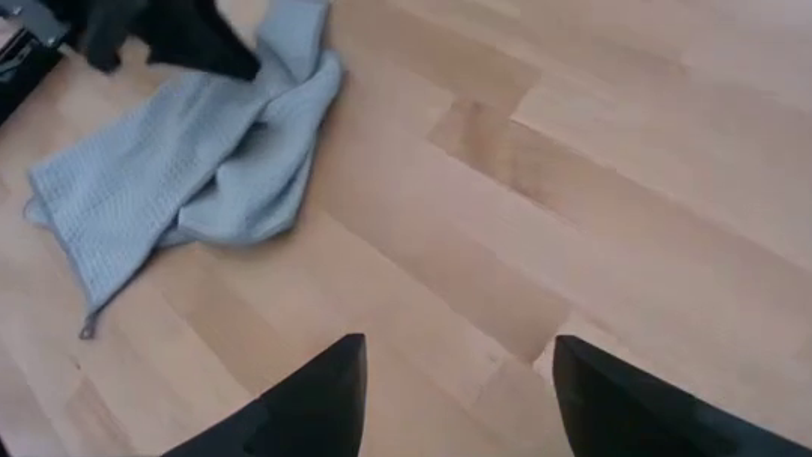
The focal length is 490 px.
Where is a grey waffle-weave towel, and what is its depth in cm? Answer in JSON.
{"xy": [191, 173], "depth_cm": 44.5}
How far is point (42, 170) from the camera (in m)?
0.499
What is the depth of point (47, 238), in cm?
50.1
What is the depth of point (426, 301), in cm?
34.7
